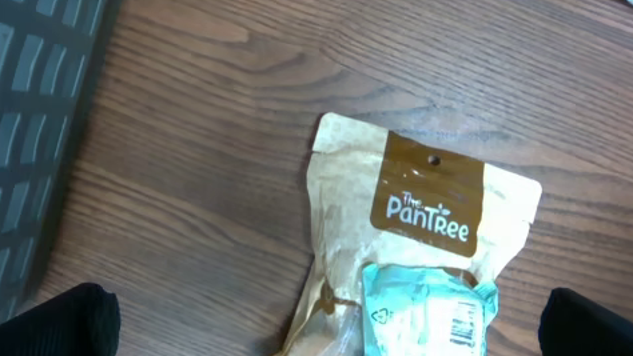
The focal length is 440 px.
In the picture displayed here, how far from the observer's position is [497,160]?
0.942 feet

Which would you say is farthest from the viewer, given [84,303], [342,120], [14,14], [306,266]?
[306,266]

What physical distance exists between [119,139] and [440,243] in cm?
21.7

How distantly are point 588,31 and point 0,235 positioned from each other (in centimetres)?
36.4

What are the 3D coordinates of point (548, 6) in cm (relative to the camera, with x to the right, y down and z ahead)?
(15.3, -11.4, 27.8)

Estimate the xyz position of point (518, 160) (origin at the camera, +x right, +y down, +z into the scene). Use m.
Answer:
(0.135, -0.012, 0.287)

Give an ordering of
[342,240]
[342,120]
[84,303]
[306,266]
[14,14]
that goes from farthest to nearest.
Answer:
1. [306,266]
2. [342,120]
3. [342,240]
4. [14,14]
5. [84,303]

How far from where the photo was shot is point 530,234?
0.291 m

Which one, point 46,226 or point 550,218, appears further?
point 550,218

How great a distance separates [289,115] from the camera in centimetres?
28.7

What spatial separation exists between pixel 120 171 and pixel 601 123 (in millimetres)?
323

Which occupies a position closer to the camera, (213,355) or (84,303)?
(84,303)

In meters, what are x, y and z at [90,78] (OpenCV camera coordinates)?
(-0.139, -0.061, 0.263)

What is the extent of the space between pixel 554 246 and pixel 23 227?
32.4 cm

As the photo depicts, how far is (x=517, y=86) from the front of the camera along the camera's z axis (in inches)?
11.13

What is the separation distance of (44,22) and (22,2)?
0.020m

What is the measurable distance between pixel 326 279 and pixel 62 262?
7.23 inches

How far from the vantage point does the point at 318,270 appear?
10.67 inches

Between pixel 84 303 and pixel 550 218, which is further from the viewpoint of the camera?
pixel 550 218

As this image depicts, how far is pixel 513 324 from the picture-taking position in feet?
0.974

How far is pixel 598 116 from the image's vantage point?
0.284 m

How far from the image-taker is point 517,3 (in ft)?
0.913

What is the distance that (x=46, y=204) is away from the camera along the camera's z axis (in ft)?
0.826
